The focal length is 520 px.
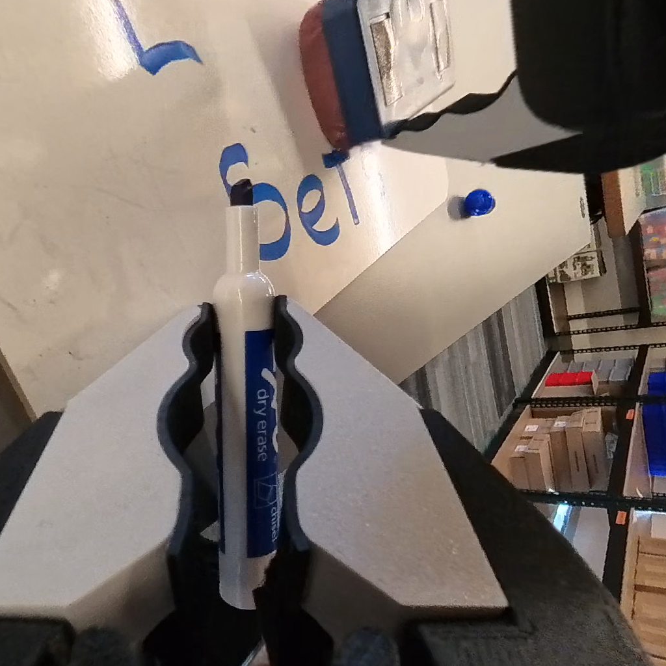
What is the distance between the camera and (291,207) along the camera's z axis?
202 mm

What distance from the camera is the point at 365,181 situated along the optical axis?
261 mm

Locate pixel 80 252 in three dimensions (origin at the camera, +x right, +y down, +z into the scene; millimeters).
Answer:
(-62, -19, 119)

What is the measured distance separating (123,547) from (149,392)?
0.034m

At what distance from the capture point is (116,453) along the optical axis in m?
0.080

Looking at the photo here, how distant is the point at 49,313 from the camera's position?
11.0 cm

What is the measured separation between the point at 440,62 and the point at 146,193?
0.632 feet

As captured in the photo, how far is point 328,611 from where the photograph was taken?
0.070 metres

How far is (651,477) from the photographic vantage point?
3215 millimetres

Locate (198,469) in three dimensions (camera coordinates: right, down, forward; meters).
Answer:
(-0.041, 0.040, 0.146)

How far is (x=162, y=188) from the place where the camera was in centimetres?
14.5

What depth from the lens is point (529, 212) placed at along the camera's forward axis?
0.600 m

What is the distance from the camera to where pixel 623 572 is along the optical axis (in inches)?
68.78

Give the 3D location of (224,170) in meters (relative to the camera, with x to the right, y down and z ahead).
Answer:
(-0.038, -0.053, 0.170)
